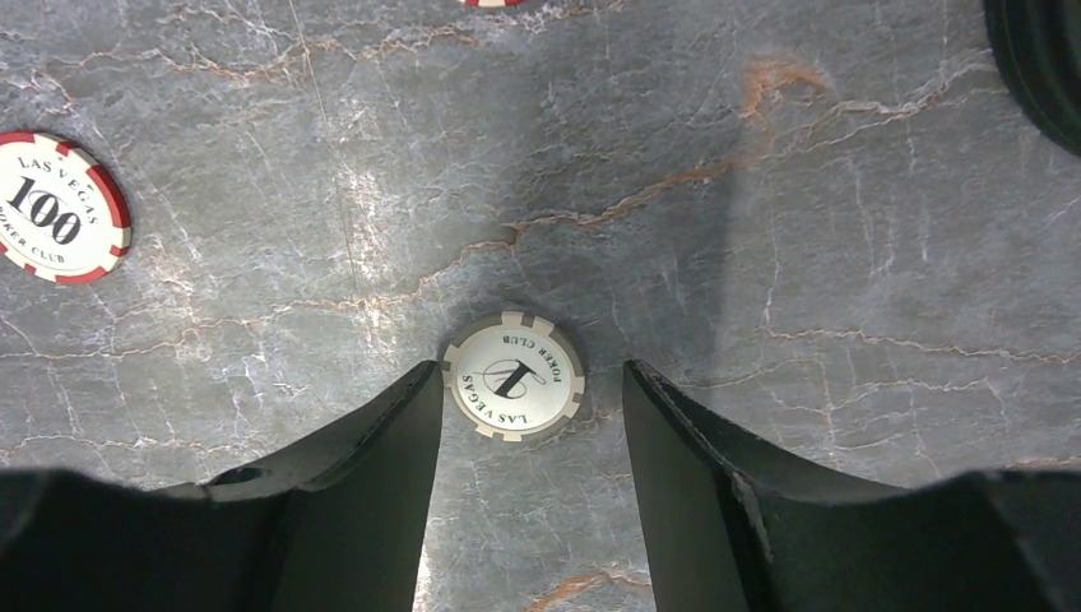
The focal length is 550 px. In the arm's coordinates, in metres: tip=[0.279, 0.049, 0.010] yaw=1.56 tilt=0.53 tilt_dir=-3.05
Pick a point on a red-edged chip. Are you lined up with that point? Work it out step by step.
Red-edged chip: pixel (65, 222)
Going straight down, the gripper lands at: (534, 367)
Offset right in the image: about -0.123 m
Offset up in the image: about 0.040 m
Image right, in the arm's axes = (cos(yaw), sin(yaw)) = (cos(1.56), sin(1.56)) = (0.011, 1.000)
Image up, in the arm's axes = (-sin(yaw), cos(yaw)) = (-1.000, 0.011)
Move = offset right * image right + offset up * image up = -0.123 * (0.011, 1.000) + 0.040 * (-1.000, 0.011) = (-0.041, -0.123) m
Goal = tip + move = (0.279, 0.049) + (-0.041, -0.123) = (0.238, -0.074) m
Distance to move = sqrt((-0.041)^2 + (-0.123)^2) = 0.130 m
Lined up (within 0.02 m)? 0.130 >= 0.02, so no
